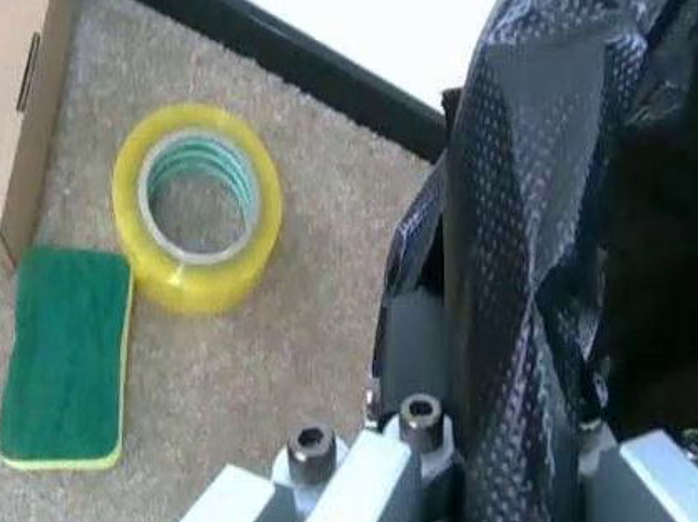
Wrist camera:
Prompt: Judging by the image, how wide do you think the tape roll @ <176, 139> is?
Response: 12 centimeters

Prompt: Compute the depth of the tape roll @ <176, 139> in camera coordinates.
Response: 42 centimeters

